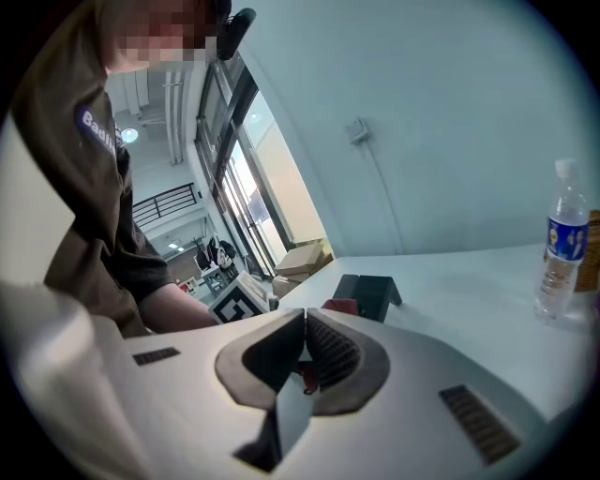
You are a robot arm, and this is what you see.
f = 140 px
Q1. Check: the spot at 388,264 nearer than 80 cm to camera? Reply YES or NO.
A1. YES.

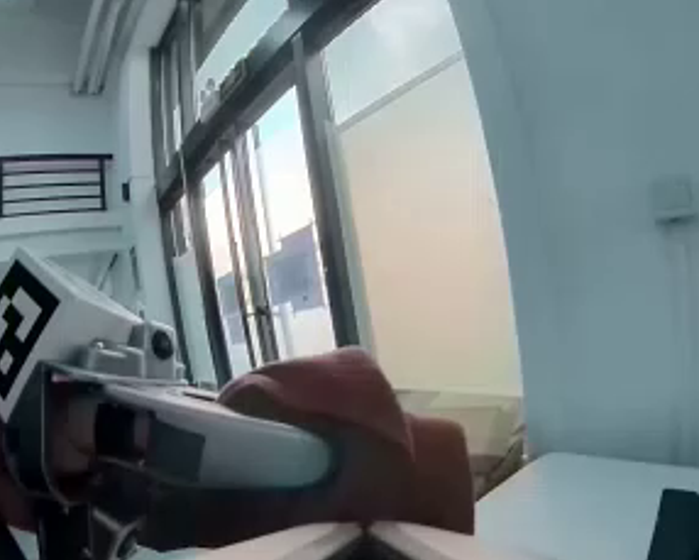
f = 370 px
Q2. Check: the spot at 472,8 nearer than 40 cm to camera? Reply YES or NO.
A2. NO.

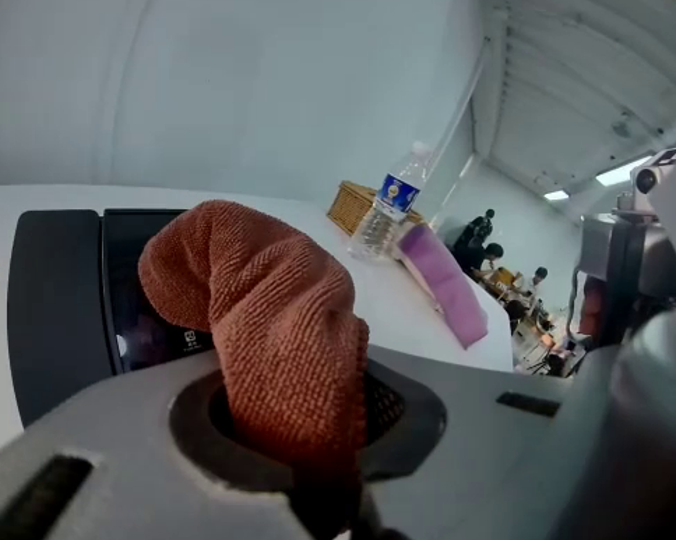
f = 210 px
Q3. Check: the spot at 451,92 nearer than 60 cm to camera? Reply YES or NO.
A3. NO.

